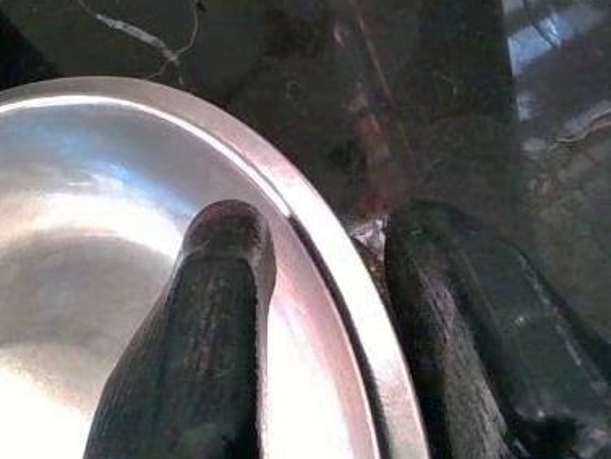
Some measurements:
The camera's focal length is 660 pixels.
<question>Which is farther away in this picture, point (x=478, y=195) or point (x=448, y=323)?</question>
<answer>Point (x=478, y=195).</answer>
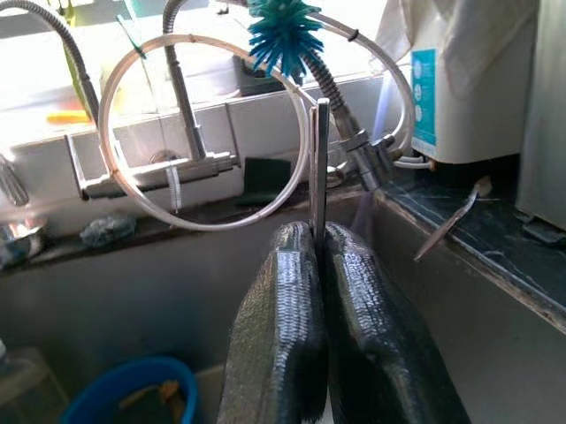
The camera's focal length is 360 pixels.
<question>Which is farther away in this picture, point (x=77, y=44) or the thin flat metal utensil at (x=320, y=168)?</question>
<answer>Point (x=77, y=44).</answer>
